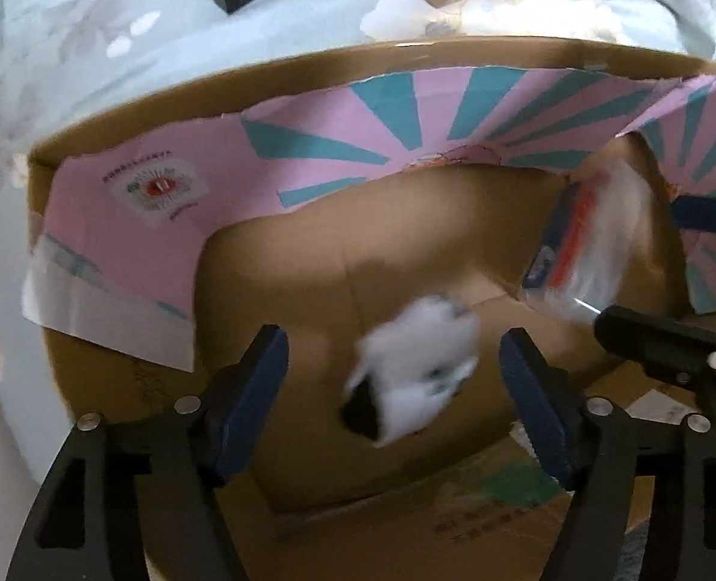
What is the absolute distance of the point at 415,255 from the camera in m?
0.179

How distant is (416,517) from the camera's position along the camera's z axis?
141mm

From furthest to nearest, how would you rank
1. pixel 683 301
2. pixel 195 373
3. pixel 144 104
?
pixel 683 301, pixel 195 373, pixel 144 104

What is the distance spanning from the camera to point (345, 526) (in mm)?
149

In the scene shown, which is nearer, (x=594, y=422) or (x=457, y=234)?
(x=594, y=422)

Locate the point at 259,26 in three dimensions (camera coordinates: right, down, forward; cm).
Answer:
(-6.2, -15.3, 17.2)

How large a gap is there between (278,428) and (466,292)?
0.115m

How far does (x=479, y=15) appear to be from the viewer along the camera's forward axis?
17.3 cm

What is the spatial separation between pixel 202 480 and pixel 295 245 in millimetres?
126

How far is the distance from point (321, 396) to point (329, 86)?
0.438 feet

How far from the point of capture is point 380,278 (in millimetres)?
177

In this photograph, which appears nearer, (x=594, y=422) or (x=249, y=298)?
(x=594, y=422)

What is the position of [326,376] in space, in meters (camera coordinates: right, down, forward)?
(-0.015, 0.041, 0.173)

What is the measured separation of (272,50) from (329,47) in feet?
0.107

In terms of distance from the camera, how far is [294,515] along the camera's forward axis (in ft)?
0.547

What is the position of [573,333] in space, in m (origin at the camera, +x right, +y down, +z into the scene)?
(0.124, 0.027, 0.188)

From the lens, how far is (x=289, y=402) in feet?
0.558

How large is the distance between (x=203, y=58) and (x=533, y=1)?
0.222 m

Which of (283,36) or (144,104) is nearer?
(144,104)

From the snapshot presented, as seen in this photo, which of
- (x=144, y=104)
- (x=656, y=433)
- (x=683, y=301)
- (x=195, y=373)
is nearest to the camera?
(x=656, y=433)

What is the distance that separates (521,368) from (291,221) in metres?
0.124

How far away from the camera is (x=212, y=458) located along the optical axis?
6.8 centimetres

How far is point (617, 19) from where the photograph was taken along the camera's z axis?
177mm
